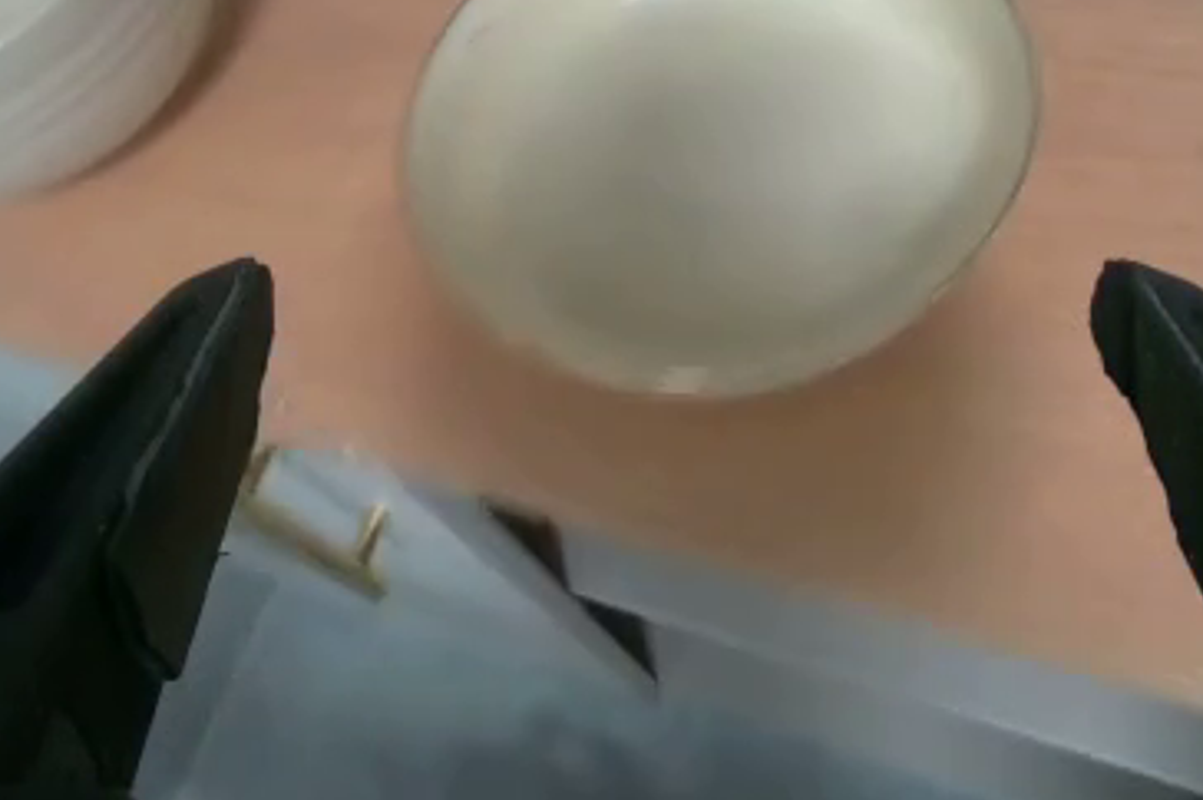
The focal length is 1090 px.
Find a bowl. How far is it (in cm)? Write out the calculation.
Position in the image: (722, 137)
Edge pixels: (408, 135), (1032, 135)
Apparent size = 1032 − 408 = 624 px
Actual size ≈ 14.8 cm
Distance from the camera = focal length × actual size ÷ apparent size = 1090 × 14.8 ÷ 624 = 25.9 cm
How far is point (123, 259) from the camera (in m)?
0.294
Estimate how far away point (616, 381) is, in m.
0.236
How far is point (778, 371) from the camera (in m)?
0.232
